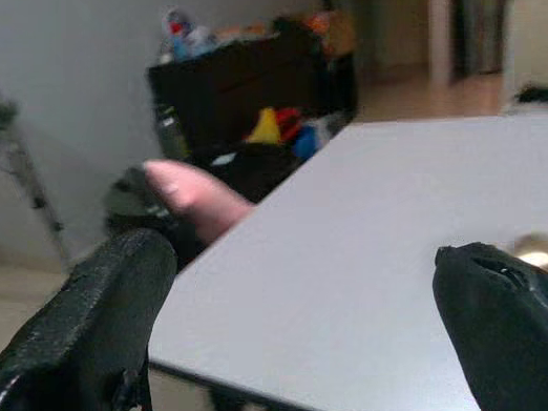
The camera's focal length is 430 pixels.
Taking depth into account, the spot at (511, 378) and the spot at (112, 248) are 7.4 centimetres apart.
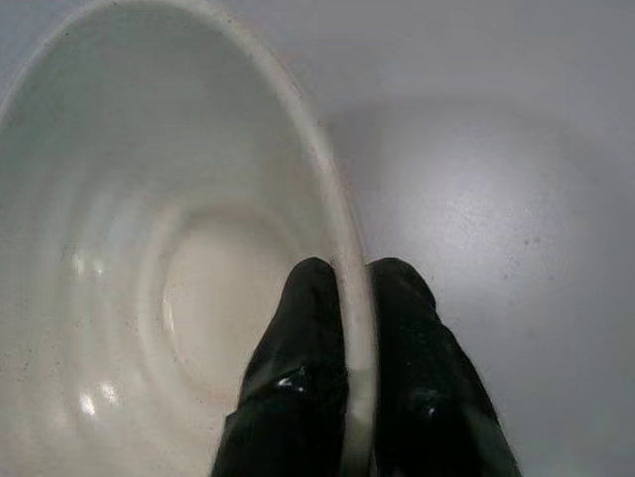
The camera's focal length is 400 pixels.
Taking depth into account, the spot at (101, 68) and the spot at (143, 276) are 7.4 centimetres apart.
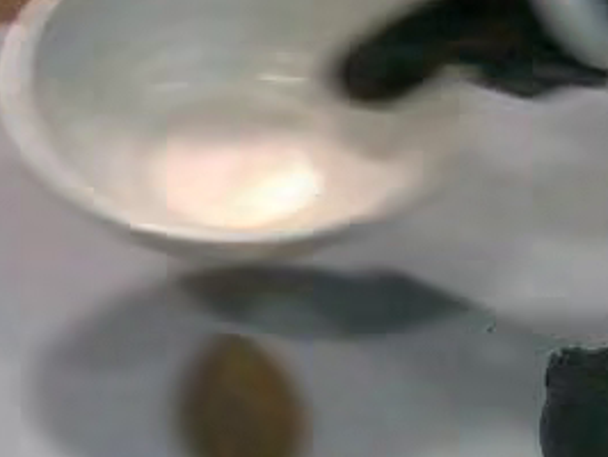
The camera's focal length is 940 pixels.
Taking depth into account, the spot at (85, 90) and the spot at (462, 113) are 14.3 centimetres apart.
